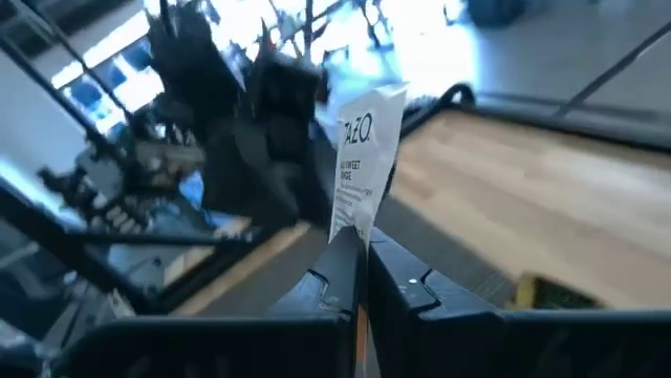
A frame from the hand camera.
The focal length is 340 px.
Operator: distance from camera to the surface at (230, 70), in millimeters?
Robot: 279 millimeters.
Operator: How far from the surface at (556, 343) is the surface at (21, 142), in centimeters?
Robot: 436 centimeters.
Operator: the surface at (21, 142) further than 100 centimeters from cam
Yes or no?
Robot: Yes.
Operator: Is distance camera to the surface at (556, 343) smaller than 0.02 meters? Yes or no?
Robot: No.
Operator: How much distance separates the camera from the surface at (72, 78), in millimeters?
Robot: 3252 millimeters.
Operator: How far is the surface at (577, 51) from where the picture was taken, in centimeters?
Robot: 227 centimeters.
